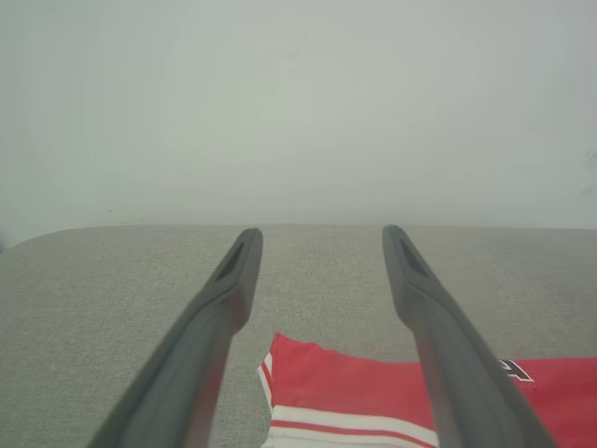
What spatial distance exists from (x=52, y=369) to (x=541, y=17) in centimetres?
87.8

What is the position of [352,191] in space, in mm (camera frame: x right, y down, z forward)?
(120, -73, 664)

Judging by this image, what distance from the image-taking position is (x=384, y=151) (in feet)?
2.044

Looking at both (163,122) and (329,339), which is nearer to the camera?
(329,339)

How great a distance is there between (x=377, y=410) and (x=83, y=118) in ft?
2.234

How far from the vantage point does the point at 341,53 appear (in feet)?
1.764

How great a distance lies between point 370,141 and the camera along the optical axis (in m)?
0.613

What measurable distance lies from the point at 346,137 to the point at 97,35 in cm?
46.6

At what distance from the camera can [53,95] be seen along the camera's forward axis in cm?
57.9

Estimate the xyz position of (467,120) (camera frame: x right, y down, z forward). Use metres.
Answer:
(0.356, -0.220, 0.594)

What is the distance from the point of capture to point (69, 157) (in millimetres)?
635

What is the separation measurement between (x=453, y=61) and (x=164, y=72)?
0.539 m

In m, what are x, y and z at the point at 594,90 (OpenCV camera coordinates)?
(0.645, -0.293, 0.562)

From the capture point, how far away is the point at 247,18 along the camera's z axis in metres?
0.516

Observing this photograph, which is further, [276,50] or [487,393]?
[276,50]

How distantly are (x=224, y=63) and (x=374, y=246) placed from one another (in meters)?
0.417

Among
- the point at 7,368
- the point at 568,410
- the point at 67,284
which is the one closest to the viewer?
the point at 568,410

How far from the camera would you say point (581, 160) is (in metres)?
0.634

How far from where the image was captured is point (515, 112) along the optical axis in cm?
58.6

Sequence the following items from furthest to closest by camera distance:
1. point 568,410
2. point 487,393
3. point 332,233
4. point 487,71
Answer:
point 487,71 > point 332,233 > point 568,410 > point 487,393

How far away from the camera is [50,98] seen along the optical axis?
22.87 inches

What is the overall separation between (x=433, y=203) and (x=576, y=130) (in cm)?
36.6

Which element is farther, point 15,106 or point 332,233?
point 15,106
